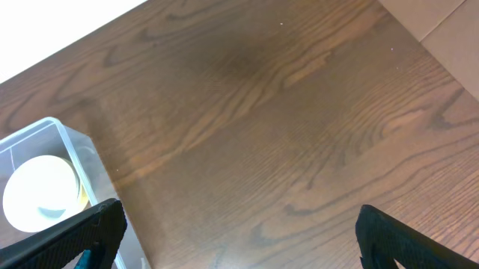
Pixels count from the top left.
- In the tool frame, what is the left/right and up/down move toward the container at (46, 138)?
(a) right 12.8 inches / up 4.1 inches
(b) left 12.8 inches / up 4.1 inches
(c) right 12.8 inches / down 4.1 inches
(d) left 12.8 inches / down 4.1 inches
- (d) left 12.8 inches / down 4.1 inches
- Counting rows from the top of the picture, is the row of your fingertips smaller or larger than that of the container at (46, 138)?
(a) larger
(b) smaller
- (a) larger
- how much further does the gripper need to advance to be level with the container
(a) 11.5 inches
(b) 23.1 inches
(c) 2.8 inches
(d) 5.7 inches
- (a) 11.5 inches
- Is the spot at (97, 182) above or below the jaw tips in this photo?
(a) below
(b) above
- (b) above
